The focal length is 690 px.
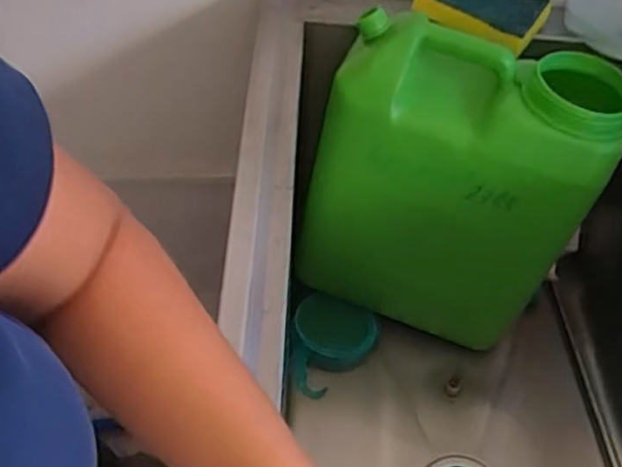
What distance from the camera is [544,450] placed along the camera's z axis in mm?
1033

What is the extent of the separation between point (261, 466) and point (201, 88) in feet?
2.549

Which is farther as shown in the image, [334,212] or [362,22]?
[334,212]

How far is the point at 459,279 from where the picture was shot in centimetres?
86.5

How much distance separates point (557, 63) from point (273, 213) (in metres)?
0.365

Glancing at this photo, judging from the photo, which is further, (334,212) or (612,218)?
(612,218)

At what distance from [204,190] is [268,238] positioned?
0.538 meters

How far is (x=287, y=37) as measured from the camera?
2.723ft

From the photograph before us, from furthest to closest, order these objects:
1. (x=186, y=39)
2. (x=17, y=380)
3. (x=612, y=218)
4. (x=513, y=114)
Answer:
(x=612, y=218) → (x=186, y=39) → (x=513, y=114) → (x=17, y=380)

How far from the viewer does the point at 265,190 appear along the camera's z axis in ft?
2.130

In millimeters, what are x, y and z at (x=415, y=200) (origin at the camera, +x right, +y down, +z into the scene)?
(123, -38, 811)

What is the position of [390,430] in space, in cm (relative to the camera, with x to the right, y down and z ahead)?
(11.2, 27.6, 95.6)

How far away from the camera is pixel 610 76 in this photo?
0.747 metres

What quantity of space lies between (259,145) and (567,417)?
67.6cm

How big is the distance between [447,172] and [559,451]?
52.3 cm

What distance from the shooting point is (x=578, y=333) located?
1.051m

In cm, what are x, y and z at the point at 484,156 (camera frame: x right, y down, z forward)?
(18.8, -8.3, 74.3)

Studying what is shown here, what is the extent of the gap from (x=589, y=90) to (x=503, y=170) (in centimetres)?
13.6

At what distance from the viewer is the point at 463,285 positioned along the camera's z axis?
0.872 m

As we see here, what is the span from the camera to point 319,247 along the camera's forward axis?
94.2 cm

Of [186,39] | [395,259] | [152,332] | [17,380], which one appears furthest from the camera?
[186,39]

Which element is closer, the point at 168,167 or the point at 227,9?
the point at 227,9

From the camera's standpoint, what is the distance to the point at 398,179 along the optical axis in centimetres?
80.2
